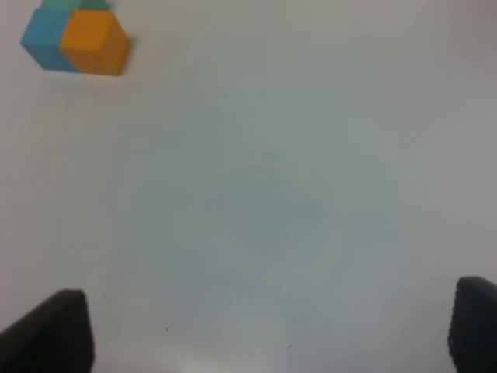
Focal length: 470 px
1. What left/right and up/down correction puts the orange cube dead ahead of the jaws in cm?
Left: 13.5 centimetres, up: 3.5 centimetres
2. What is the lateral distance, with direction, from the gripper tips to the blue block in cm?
Left: 18.5 centimetres
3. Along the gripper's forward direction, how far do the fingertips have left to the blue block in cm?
34.6 centimetres
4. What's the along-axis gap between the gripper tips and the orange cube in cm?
33.1 centimetres
